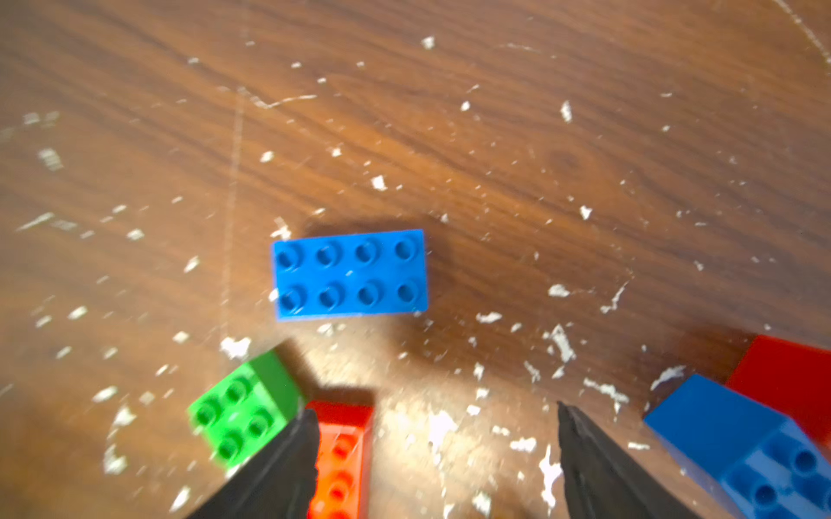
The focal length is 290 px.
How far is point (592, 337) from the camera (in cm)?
13.5
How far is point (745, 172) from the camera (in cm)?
13.2
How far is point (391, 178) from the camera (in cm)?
13.8
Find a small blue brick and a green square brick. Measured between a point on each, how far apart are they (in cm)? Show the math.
Small blue brick: pixel (359, 274), depth ≈ 12.0 cm
Green square brick: pixel (249, 406), depth ≈ 12.2 cm
Gap in the image plane ≈ 7.0 cm
Depth gap = 12.2 − 12.0 = 0.2 cm
Straight-line distance = √(gap in the image plane² + depth gap²) = √(7.0² + 0.2²) = 7.0 cm
